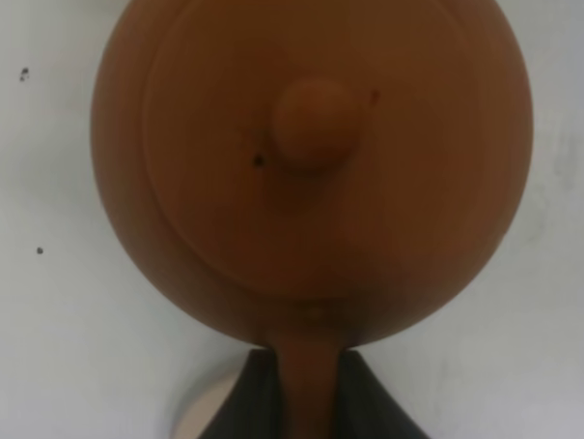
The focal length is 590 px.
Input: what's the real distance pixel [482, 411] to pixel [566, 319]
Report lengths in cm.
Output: approximately 5.4 cm
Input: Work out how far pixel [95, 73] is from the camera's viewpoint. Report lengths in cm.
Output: approximately 22.1 cm
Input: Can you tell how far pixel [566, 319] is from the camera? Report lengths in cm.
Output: approximately 22.7 cm
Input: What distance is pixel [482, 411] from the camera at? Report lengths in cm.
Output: approximately 25.0 cm
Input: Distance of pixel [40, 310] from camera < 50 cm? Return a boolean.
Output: true
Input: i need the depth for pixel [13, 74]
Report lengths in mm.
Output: approximately 225 mm
